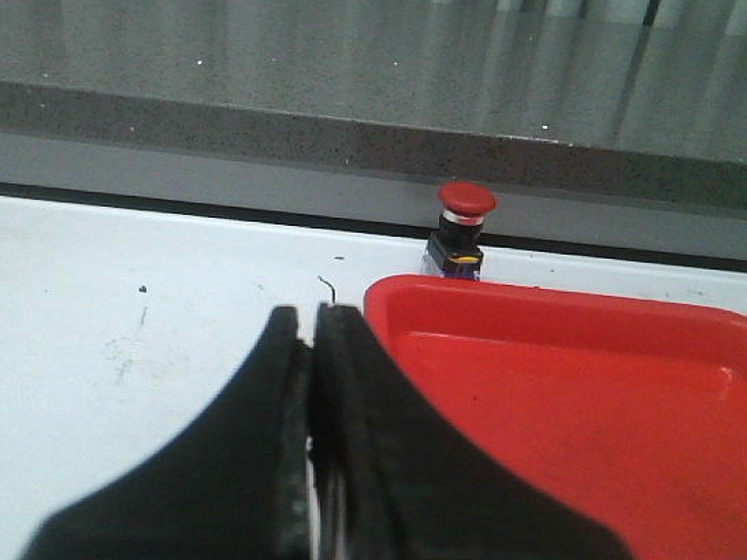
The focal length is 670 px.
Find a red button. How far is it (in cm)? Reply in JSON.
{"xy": [464, 197], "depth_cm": 44.9}
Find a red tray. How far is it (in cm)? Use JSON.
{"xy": [616, 401], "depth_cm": 38.9}
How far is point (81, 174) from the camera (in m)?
0.55
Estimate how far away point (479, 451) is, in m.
0.08
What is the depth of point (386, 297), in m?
0.41
